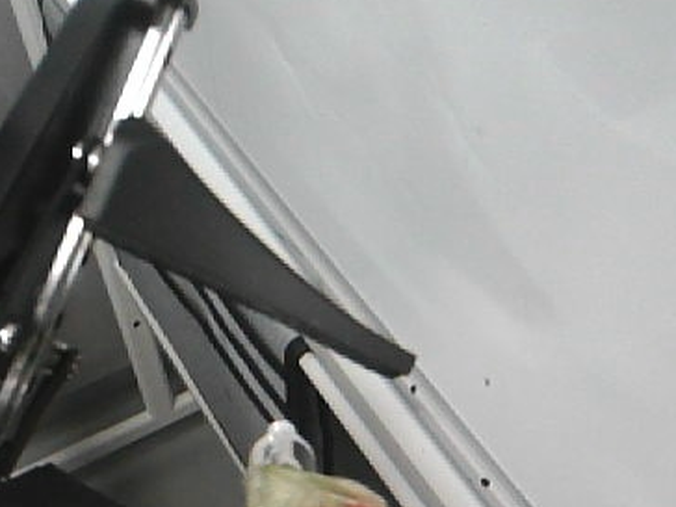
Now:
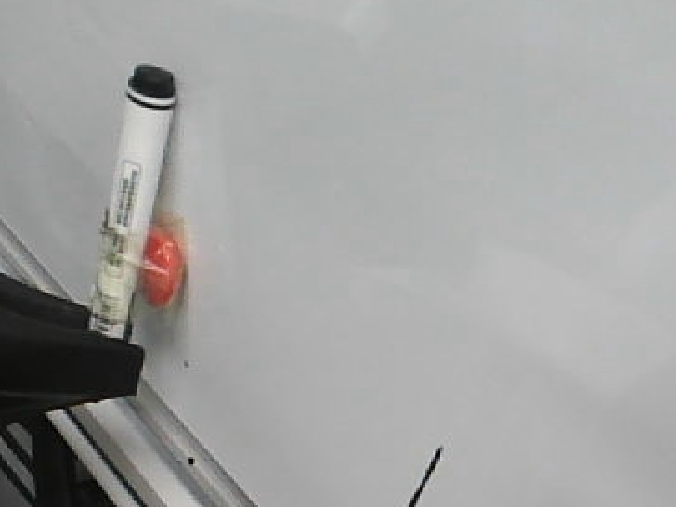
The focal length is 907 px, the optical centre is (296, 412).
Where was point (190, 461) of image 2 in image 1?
[484, 482]
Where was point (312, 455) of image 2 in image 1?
out of view
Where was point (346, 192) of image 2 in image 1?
out of view
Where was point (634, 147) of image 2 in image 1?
out of view
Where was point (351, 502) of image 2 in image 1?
out of view
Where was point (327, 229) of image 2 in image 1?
out of view
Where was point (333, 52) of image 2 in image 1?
out of view
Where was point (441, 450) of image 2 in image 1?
out of view
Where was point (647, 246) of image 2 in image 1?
out of view
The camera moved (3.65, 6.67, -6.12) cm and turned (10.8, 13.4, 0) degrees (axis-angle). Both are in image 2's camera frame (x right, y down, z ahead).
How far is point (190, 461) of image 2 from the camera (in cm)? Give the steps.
Match in image 1: (484, 482)
Lens distortion: small
With the camera's turn undone = (484, 482) rotated by (-10.8, -13.4, 0) degrees = (271, 656)
Shift in y = 656 - 461 = 195 px
Pixels from centre = 656 - 412 = 244 px
Depth = (focal length · move down - pixels from centre · move ahead) / shift = (907 · 6.67 - 244 · (-6.12)) / 195 = (6049.69 - (-1493.28)) / 195 = 7542.97 / 195 = 38.7 cm
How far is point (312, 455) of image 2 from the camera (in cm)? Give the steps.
Match in image 1: out of view, so can't triangulate
Estimated depth ≈ 31.3 cm
